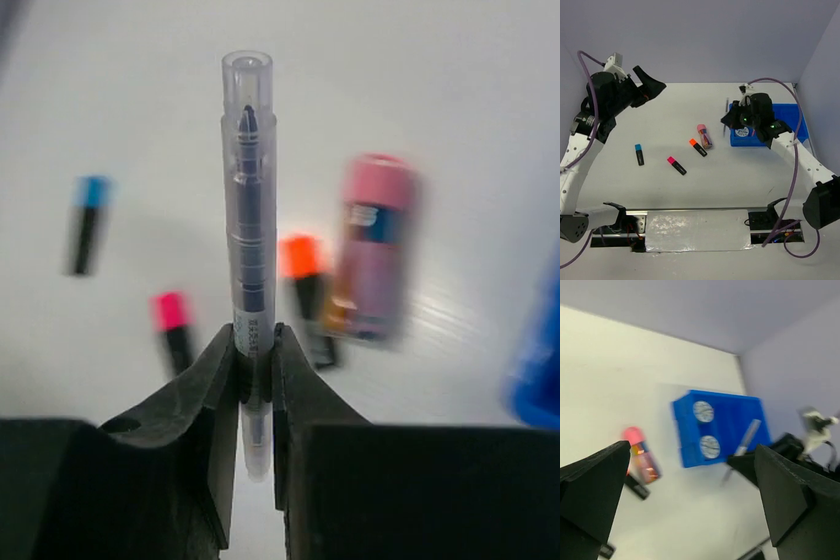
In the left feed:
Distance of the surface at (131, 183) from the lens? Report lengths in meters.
I'd estimate 0.475 m.
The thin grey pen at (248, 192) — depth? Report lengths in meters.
Maybe 0.098 m.
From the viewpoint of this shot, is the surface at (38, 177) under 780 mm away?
Yes
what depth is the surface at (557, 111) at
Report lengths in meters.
Approximately 0.312 m.
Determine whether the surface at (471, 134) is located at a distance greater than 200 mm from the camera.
Yes
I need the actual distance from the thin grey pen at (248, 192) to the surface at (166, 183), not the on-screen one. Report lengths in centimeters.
About 37.8 cm apart.
